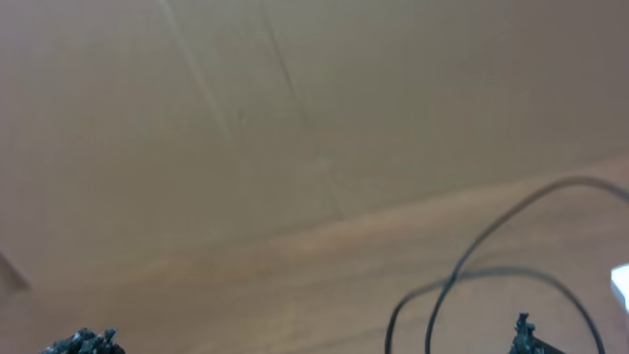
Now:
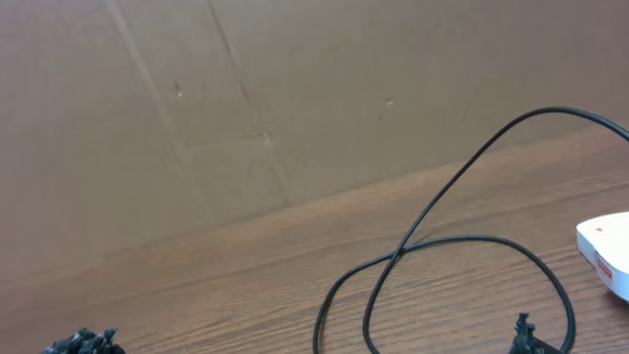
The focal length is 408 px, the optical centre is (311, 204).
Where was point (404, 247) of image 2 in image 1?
[456, 276]
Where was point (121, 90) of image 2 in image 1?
[190, 116]
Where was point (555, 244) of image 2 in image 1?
[592, 285]
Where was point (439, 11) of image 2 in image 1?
[491, 50]
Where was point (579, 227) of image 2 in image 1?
[613, 273]
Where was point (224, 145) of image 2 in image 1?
[283, 165]
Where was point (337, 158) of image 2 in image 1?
[387, 177]
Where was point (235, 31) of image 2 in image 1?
[297, 66]
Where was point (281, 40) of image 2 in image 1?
[340, 74]
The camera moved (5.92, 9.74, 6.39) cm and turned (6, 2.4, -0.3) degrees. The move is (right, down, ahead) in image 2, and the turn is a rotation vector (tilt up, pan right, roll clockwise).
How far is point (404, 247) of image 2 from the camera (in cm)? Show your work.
Match in image 1: (456, 276)
Lens distortion: small
With the camera's turn undone = (456, 276) rotated by (-6, -2.4, 0.3) degrees = (440, 320)
Parallax in y = 320 - 247 = 73 px
Pixels from centre = 320 - 204 = 116 px
Depth = (focal length * move down - pixels from centre * move ahead) / parallax = (408 * 9.74 - 116 * 6.39) / 73 = (3973.92 - 741.24) / 73 = 3232.68 / 73 = 44.3 cm
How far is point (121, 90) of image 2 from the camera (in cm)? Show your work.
Match in image 1: (190, 116)
Lens distortion: small
With the camera's turn undone = (190, 116) rotated by (-6, -2.4, 0.3) degrees = (174, 158)
Parallax in y = 158 - 90 = 68 px
Pixels from centre = 158 - 204 = -46 px
Depth = (focal length * move down - pixels from centre * move ahead) / parallax = (408 * 9.74 - (-46) * 6.39) / 68 = (3973.92 - (-293.94)) / 68 = 4267.86 / 68 = 62.8 cm
